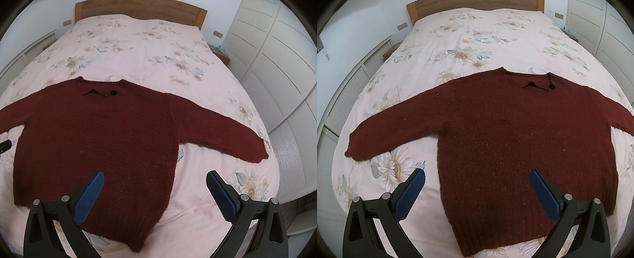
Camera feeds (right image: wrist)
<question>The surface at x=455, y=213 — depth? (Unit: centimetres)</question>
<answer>19.1 centimetres</answer>
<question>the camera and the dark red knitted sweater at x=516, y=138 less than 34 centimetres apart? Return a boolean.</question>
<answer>True</answer>
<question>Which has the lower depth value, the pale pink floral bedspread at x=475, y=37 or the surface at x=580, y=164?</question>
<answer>The surface at x=580, y=164</answer>
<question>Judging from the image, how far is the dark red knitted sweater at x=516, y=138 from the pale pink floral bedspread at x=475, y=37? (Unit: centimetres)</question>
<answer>66.7 centimetres</answer>
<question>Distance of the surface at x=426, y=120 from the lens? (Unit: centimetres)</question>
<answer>29.5 centimetres</answer>
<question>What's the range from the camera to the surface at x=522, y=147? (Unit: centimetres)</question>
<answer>24.1 centimetres</answer>
